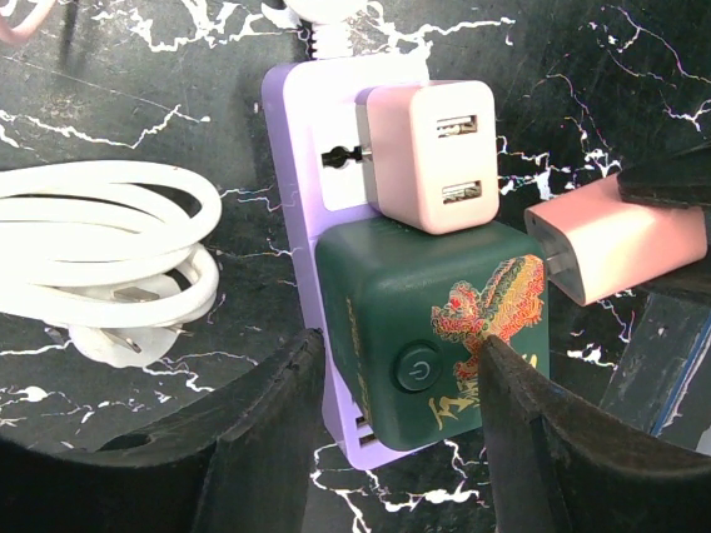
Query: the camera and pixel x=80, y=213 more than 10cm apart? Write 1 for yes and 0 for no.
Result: 1
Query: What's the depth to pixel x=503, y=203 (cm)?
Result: 24.6cm.
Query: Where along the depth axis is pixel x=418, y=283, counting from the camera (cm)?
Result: Its depth is about 13.7cm.
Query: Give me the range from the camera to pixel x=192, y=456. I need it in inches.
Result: Around 2.6in.
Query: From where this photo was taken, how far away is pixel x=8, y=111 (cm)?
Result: The depth is 17.3cm.
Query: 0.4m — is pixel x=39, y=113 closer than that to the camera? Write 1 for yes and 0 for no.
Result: 1
